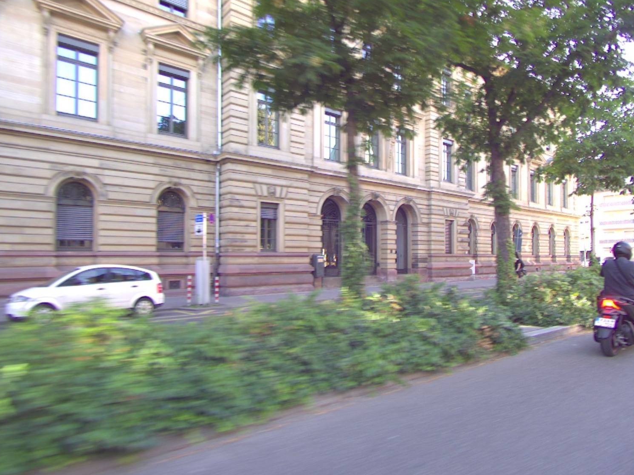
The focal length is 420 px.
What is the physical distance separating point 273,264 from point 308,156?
5.79 m

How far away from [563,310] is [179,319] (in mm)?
8949

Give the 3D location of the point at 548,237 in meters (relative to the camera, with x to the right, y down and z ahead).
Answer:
(22.30, -0.02, 39.95)

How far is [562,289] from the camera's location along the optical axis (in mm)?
9789

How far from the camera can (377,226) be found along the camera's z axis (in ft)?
80.0

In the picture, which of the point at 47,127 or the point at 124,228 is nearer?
the point at 47,127

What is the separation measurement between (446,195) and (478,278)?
574 centimetres

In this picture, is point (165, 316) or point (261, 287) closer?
point (165, 316)

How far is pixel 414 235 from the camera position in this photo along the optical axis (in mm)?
25808

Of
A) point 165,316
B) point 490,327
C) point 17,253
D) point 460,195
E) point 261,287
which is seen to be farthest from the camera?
point 460,195

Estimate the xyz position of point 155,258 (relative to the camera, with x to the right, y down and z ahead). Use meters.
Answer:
(-6.36, 0.82, 16.51)

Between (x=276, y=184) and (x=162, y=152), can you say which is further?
(x=276, y=184)

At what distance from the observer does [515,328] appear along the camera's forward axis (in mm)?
6657

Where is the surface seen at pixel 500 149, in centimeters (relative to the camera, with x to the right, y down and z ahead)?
(494, -225, 1119)

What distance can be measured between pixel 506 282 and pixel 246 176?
448 inches

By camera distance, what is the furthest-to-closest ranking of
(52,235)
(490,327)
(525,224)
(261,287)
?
(525,224) → (261,287) → (52,235) → (490,327)

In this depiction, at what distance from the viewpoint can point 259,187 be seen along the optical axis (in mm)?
18600

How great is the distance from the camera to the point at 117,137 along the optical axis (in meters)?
15.5

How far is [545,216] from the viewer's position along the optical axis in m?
38.8

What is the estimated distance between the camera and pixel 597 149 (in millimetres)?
15709

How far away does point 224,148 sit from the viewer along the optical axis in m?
17.3

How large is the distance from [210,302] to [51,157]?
7.20 meters

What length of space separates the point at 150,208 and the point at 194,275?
11.7 feet
